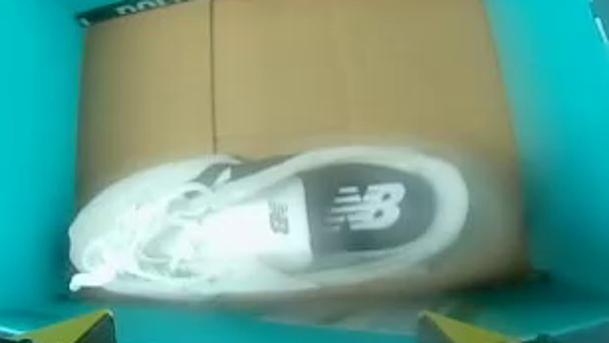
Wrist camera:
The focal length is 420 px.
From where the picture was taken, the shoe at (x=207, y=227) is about 25.1 cm away.
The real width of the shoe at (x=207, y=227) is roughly 8.1 cm.
